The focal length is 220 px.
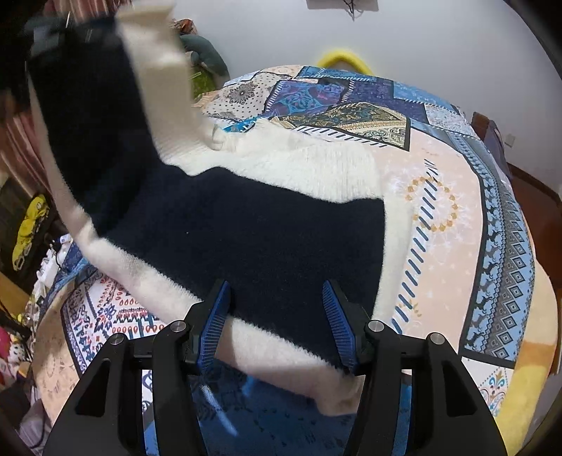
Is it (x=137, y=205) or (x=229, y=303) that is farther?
(x=137, y=205)

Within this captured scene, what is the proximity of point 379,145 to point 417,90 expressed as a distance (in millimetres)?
458

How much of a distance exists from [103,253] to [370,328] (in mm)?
180

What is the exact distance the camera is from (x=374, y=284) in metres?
0.116

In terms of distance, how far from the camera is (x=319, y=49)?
966 mm

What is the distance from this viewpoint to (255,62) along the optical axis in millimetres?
1188

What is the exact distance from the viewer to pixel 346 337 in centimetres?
7.3

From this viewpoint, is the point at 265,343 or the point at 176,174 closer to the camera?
the point at 265,343

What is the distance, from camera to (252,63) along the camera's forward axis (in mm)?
1196

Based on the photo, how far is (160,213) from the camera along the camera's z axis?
0.490 feet

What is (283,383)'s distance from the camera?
0.090 meters

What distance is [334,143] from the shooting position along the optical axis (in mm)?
196

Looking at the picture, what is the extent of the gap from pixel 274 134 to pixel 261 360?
22.8cm

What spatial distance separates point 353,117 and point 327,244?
0.233 meters

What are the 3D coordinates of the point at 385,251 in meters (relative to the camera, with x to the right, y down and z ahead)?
(0.072, 0.012, 0.129)

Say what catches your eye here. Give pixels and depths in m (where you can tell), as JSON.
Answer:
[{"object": "fuzzy knit sweater", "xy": [267, 224], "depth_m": 0.139}, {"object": "patchwork bedspread", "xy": [467, 217]}]

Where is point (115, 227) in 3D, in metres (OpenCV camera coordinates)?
(-0.128, -0.004, 0.141)

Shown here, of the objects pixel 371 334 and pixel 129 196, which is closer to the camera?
pixel 371 334
